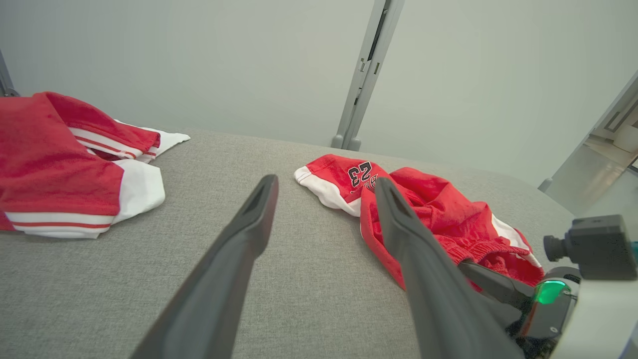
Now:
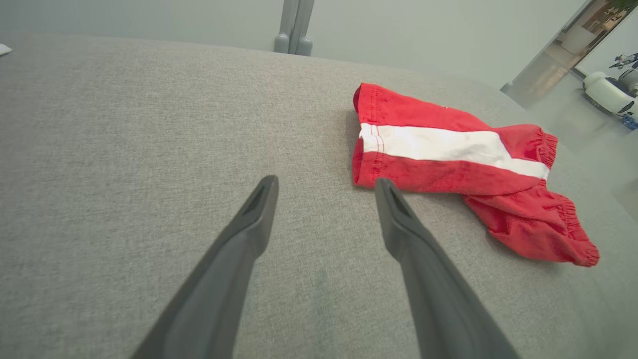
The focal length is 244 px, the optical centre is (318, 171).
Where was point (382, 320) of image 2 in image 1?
[410, 327]
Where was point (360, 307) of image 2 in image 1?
[395, 315]
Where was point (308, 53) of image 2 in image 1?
[357, 148]
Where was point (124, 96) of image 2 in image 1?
[252, 170]
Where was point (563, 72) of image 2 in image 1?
[620, 170]
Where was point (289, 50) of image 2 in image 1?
[343, 146]
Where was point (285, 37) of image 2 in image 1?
[340, 137]
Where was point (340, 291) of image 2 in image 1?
[381, 302]
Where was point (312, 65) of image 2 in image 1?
[364, 158]
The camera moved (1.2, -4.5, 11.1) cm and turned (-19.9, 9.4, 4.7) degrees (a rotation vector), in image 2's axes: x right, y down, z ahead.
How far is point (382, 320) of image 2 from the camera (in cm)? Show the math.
Match in image 1: (410, 327)
Lens distortion: small
With the camera's turn undone = (410, 327) rotated by (19.9, -9.4, -4.7) degrees = (365, 217)
Disparity in y = 217 - 320 = -103 px
Pixels from centre = 217 - 171 = 46 px
Depth = (focal length · move down - pixels from centre · move ahead) / disparity = (244 · (-4.5) - 46 · 11.1) / (-103) = (-1098 - 510.6) / (-103) = -1608.6 / (-103) = 15.6 cm
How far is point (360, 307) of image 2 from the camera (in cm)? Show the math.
Match in image 1: (395, 315)
Lens distortion: small
With the camera's turn undone = (395, 315) rotated by (19.9, -9.4, -4.7) degrees = (353, 210)
Disparity in y = 210 - 307 = -97 px
Pixels from centre = 210 - 171 = 39 px
Depth = (focal length · move down - pixels from centre · move ahead) / disparity = (244 · (-4.5) - 39 · 11.1) / (-97) = (-1098 - 432.9) / (-97) = -1530.9 / (-97) = 15.8 cm
